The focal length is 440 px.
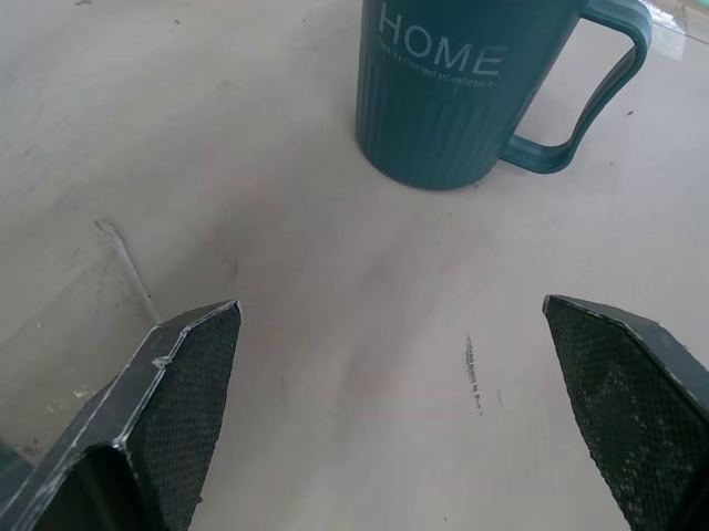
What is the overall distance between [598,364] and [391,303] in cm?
9.3

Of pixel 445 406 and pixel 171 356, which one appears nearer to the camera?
pixel 171 356

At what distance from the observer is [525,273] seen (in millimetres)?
177

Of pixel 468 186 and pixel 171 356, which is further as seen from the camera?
pixel 468 186

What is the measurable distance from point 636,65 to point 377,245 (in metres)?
0.11

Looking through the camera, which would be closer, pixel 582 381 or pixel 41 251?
pixel 582 381

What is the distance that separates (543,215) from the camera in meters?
0.19

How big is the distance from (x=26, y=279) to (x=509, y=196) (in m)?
0.20

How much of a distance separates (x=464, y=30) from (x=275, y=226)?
0.325 feet

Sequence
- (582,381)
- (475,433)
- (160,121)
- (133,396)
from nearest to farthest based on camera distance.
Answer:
(133,396)
(582,381)
(475,433)
(160,121)

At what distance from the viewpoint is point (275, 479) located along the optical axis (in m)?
0.14

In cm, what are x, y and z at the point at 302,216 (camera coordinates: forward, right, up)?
(18.3, -1.9, 2.1)

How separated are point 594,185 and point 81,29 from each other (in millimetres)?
269

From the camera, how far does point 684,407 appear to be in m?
0.06

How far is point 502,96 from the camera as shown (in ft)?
0.48

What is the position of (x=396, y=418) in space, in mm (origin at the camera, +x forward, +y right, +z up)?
(148, 16, -52)

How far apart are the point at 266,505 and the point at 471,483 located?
0.215ft

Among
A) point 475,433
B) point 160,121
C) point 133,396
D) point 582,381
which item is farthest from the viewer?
point 160,121

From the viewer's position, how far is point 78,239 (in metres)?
0.17

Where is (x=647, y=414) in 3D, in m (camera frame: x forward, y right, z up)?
(0.067, 0.046, -0.023)

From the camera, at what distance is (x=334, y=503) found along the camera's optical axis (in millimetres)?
135

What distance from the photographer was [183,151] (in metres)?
0.20

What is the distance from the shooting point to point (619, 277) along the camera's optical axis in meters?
0.18
